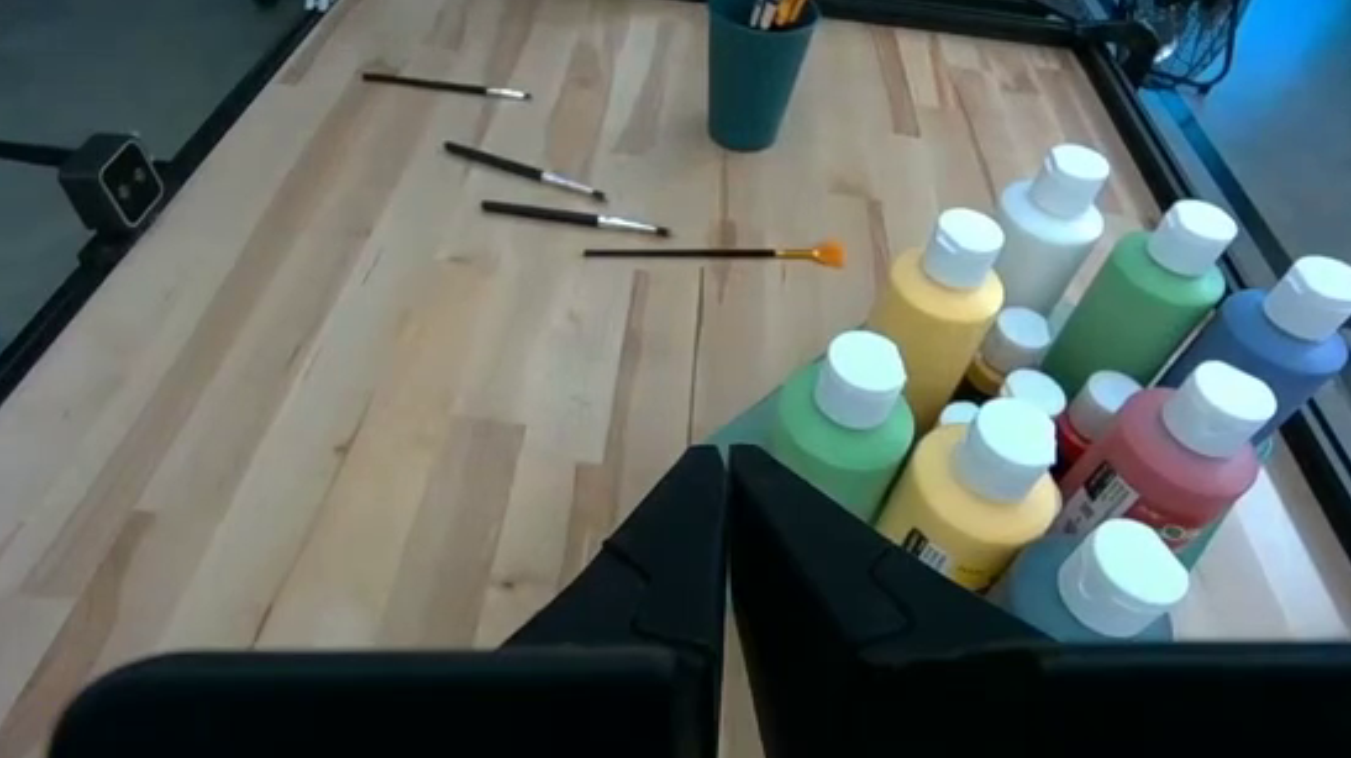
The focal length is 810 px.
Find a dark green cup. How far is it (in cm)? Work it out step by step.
Pixel: (754, 58)
Edges: (710, 66), (801, 66)
Span in the image = 801 - 710 = 91 px
Real span: about 6.6 cm
Distance = focal length * real span / span in the image = 810 * 6.6 / 91 = 58.7 cm
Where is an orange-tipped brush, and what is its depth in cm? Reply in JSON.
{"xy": [826, 253], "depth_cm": 55.7}
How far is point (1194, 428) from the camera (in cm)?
27.3
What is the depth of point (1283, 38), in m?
2.950
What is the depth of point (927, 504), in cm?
26.7
